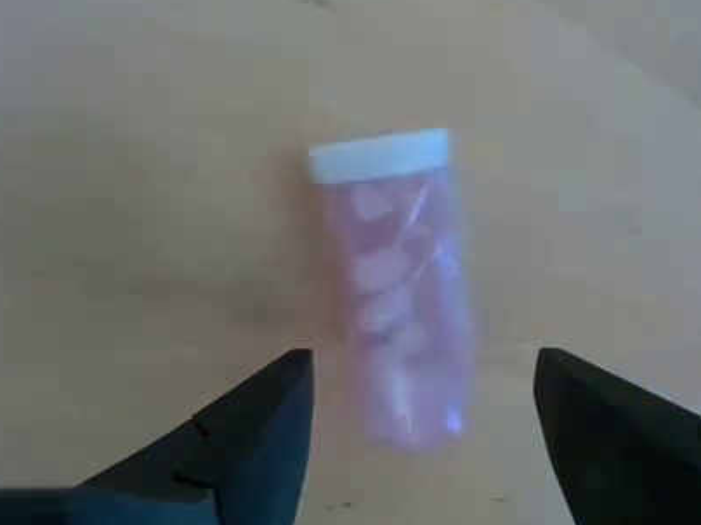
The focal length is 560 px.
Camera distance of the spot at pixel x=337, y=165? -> 12.1 centimetres
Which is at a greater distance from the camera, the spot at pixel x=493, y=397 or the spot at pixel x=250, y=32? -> the spot at pixel x=493, y=397
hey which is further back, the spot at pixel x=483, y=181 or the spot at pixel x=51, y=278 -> the spot at pixel x=483, y=181
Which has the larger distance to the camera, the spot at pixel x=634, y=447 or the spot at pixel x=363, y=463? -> the spot at pixel x=363, y=463
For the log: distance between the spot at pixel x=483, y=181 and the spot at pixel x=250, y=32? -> 6.5 centimetres
